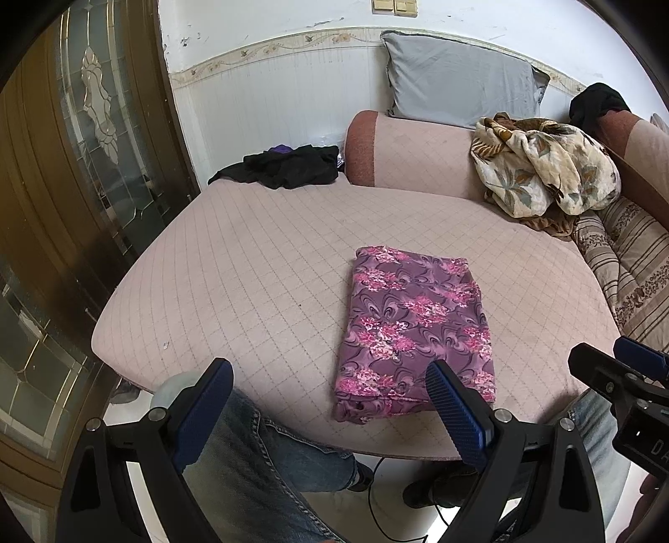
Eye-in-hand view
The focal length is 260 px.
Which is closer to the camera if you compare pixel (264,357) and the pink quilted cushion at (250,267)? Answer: pixel (264,357)
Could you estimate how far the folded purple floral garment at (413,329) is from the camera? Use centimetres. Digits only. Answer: 34
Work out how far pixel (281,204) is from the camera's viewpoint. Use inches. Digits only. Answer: 28
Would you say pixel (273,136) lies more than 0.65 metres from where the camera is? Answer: Yes.
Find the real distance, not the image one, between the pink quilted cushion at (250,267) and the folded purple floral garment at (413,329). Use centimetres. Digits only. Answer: 35
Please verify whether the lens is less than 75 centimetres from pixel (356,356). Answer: Yes.
